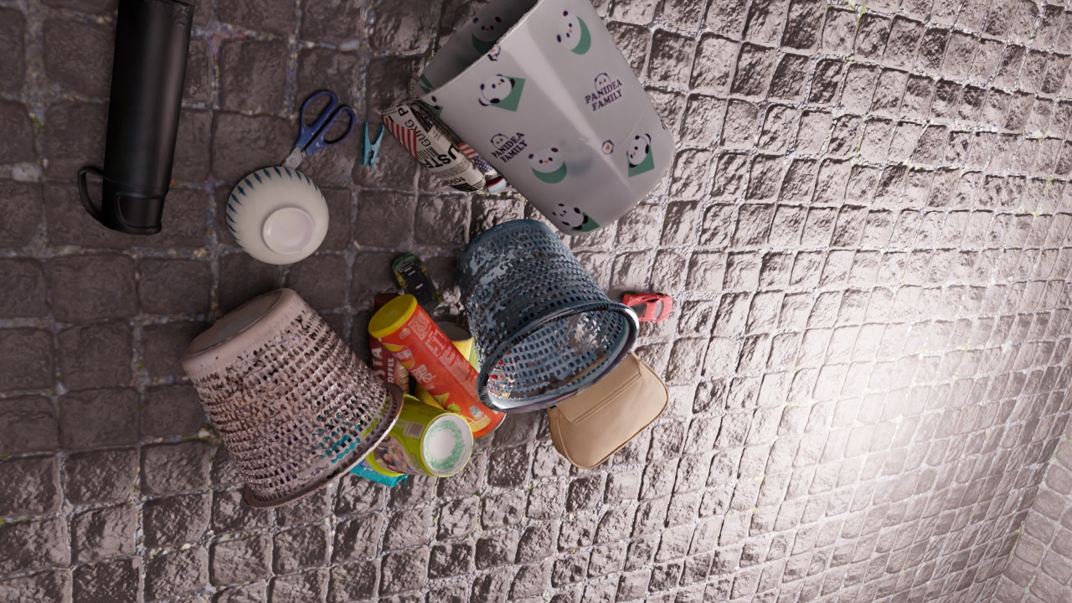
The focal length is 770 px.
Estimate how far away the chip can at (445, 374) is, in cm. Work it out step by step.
Edge pixels: (381, 306), (497, 426)
Physical span across the line of sight ≈ 21.9 cm
Span in the image = √((497 − 381)² + (426 − 306)²) = 167 px
Depth = focal length × physical span / span in the image = 770 × 21.9 / 167 = 101.0 cm
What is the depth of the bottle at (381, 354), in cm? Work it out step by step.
Edge pixels: (393, 292), (404, 393)
Physical span across the line of sight ≈ 13.9 cm
Span in the image = √((404 − 393)² + (393 − 292)²) = 102 px
Depth = focal length × physical span / span in the image = 770 × 13.9 / 102 = 104.9 cm
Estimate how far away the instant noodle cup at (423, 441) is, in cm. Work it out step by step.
Edge pixels: (359, 465), (473, 439)
Physical span across the line of sight ≈ 15.2 cm
Span in the image = √((473 − 359)² + (465 − 439)²) = 117 px
Depth = focal length × physical span / span in the image = 770 × 15.2 / 117 = 100.0 cm
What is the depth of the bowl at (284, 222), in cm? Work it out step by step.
Edge pixels: (225, 214), (329, 214)
Physical span across the line of sight ≈ 12.2 cm
Span in the image = 329 − 225 = 104 px
Depth = focal length × physical span / span in the image = 770 × 12.2 / 104 = 90.3 cm
